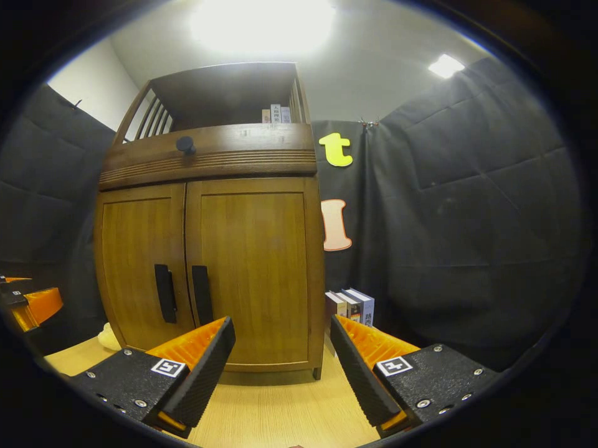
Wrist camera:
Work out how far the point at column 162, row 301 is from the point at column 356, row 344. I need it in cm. approximately 36.9 cm
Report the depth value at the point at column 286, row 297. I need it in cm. approximately 37.8 cm
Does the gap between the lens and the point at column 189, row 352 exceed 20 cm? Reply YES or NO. NO
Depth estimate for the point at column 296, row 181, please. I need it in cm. approximately 41.0 cm
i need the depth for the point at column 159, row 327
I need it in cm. approximately 31.3 cm
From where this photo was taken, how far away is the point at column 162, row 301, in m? approximately 0.295 m
